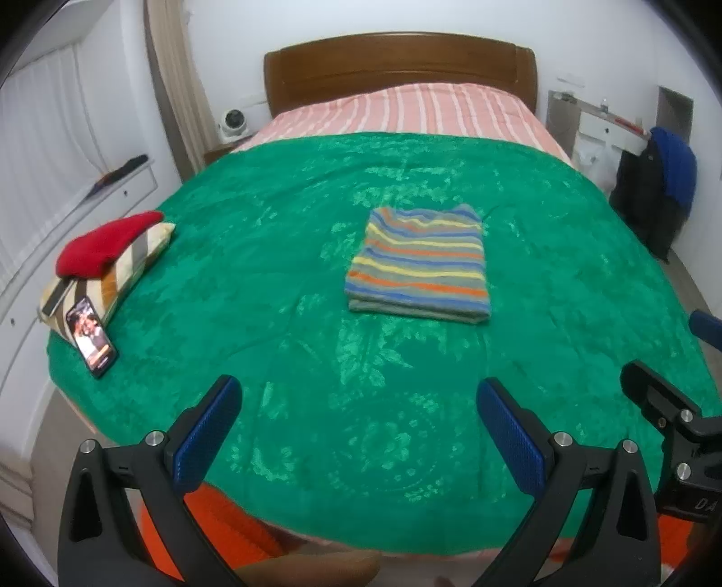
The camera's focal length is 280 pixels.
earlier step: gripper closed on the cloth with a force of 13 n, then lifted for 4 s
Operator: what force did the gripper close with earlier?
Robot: 13 n
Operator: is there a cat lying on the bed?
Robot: no, there's no cat on the bed.
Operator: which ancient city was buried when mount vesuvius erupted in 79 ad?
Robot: pompeii
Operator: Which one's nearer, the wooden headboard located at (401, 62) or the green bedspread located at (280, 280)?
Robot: It looks like the green bedspread is nearer.
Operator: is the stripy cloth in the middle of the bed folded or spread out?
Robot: it's folded into a neat stack.
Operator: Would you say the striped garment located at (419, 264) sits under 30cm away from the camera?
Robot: no
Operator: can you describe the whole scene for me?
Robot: it's a bedroom with white walls and a big bed, seen past dark gripper arms with blue pads. the bed has a green patterned cover, with pink striped bedding near the headboard and a striped cloth lying in the middle. off to the left there's a cushion with something red on top and a phone, and dark and blue clothes hang over something on the right.
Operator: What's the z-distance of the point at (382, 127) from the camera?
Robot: Its depth is about 114.5cm.
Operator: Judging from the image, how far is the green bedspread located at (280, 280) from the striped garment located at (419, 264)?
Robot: They're about 20.6cm apart.
